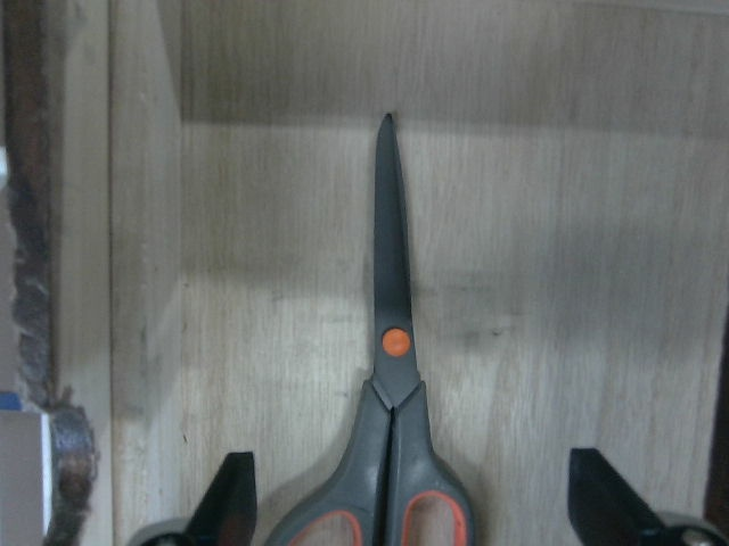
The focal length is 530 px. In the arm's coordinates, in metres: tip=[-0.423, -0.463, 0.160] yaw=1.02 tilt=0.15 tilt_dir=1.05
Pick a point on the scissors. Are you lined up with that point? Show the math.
Scissors: pixel (391, 469)
Spot straight below the gripper: (387, 423)
Offset right in the image ≈ 0.001 m
Offset up in the image ≈ -0.017 m
Image right, in the arm's axes = (cos(yaw), sin(yaw)) = (cos(1.02), sin(1.02)) = (0.523, 0.852)
Image up, in the arm's axes = (-sin(yaw), cos(yaw)) = (-0.852, 0.523)
Move = offset right · image right + offset up · image up = 0.001 · (0.523, 0.852) + (-0.017) · (-0.852, 0.523) = (0.015, -0.008) m
New position = tip + move = (-0.423, -0.463) + (0.015, -0.008) = (-0.408, -0.471) m
Length of the move = √(0.015² + (-0.008)²) = 0.017 m
Lined up (within 0.02 m)? 0.017 < 0.02, so yes
